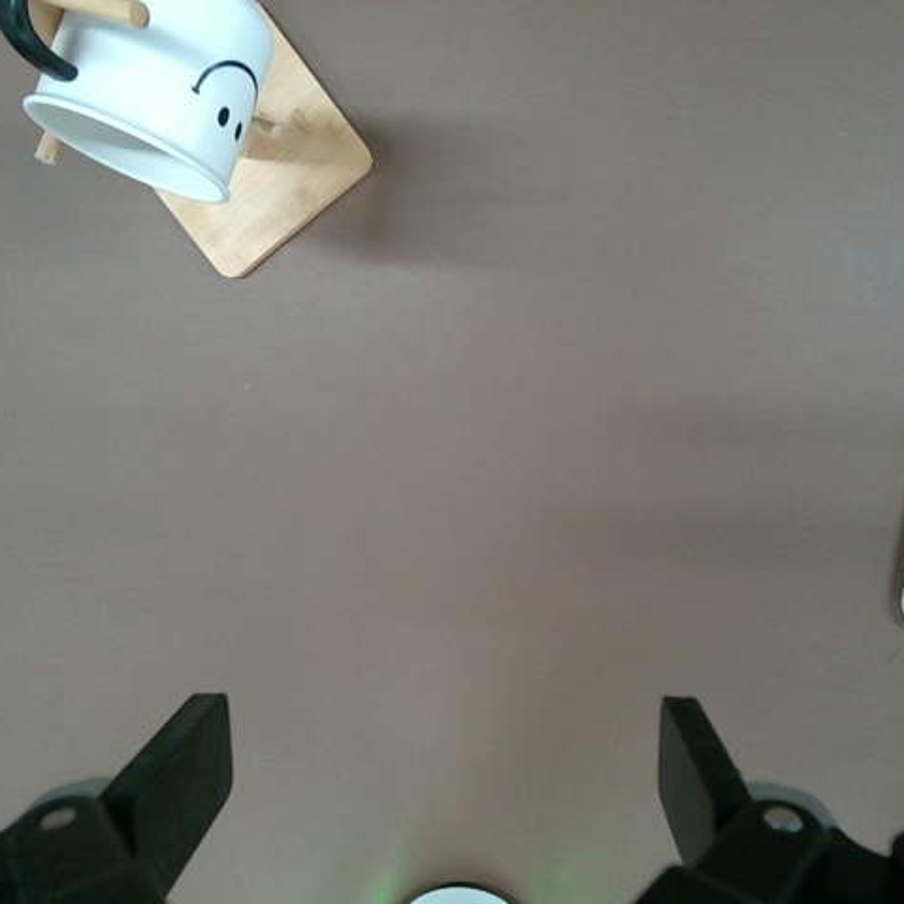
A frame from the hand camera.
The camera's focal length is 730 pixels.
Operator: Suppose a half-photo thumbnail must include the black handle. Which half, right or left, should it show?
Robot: Left
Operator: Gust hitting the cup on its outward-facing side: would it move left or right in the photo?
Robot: Right
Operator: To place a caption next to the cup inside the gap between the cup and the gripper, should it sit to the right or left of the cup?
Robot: Right
